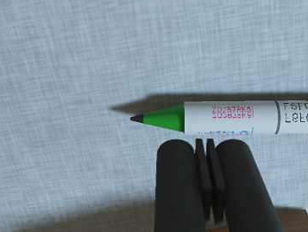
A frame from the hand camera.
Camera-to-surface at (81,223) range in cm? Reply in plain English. The camera is separated from the surface at (81,223) by 21.9 centimetres.
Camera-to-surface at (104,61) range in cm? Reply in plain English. The camera is separated from the surface at (104,61) by 17.9 centimetres.
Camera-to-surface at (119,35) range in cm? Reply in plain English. The camera is separated from the surface at (119,35) by 17.3 centimetres.
